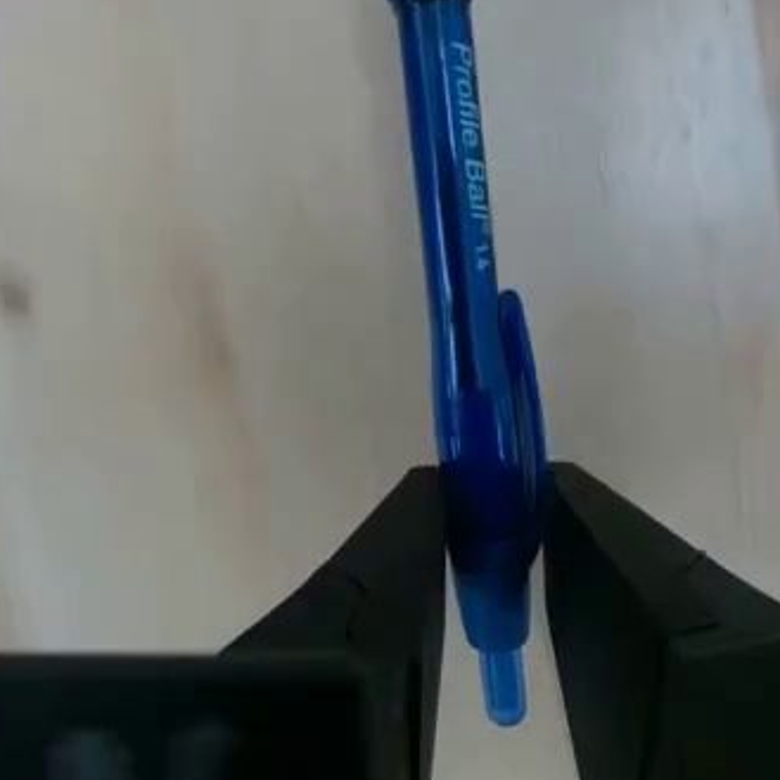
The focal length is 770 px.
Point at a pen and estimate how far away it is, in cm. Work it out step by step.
Pixel: (491, 449)
Edges: (431, 336), (525, 325)
Size in the image = sqrt((525 - 431)^2 + (336 - 325)^2) = 95 px
Actual size ≈ 1.3 cm
Distance = focal length * actual size / size in the image = 770 * 1.3 / 95 = 10.5 cm
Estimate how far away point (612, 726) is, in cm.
7.2
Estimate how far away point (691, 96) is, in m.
0.112
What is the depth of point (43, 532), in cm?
13.2
